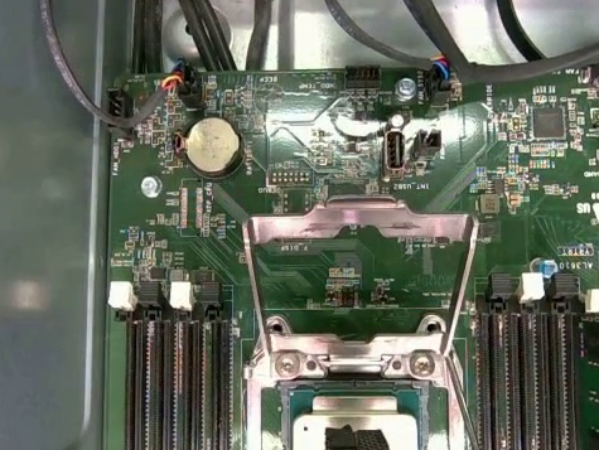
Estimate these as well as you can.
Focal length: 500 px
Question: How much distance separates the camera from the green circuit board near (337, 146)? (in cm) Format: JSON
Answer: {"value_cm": 18.6}

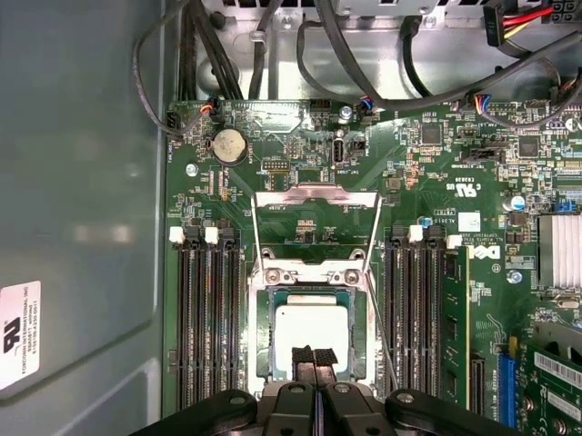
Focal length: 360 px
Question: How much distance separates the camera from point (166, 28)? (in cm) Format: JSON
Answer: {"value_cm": 22.0}

